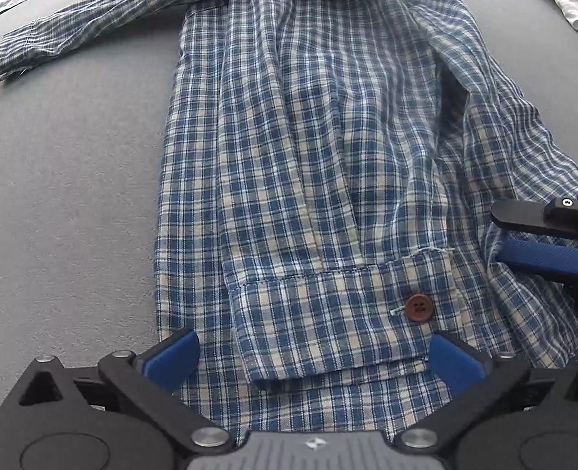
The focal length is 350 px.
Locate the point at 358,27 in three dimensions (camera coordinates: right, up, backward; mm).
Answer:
(52, 164, -242)

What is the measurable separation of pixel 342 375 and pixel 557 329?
0.119 meters

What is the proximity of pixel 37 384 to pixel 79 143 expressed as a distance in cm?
18.7

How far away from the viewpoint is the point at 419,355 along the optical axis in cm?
14.4

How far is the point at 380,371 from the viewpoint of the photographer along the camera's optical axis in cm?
14.2

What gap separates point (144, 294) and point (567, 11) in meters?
0.682

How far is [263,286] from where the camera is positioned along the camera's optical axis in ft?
0.504

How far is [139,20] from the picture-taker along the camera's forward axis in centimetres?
28.6

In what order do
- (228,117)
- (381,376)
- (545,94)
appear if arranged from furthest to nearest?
(545,94), (228,117), (381,376)

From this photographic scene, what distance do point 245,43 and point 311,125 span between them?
91 millimetres

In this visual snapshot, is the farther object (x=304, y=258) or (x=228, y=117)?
(x=228, y=117)

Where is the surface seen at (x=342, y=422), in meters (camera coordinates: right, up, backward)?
(0.022, -0.079, -0.133)

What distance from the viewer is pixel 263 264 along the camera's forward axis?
0.160 metres

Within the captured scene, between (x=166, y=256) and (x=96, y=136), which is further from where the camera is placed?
(x=96, y=136)

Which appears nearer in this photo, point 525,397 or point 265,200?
point 525,397

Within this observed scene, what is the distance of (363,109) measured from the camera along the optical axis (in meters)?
0.185

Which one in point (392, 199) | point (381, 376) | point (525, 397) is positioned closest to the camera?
point (525, 397)

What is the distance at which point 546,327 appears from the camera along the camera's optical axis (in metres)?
0.139

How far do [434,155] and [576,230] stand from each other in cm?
8.9

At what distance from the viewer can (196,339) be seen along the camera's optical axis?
13.6 cm

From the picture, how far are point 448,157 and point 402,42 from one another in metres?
0.110

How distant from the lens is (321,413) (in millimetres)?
135

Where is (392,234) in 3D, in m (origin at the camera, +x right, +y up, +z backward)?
(0.048, 0.000, -0.162)
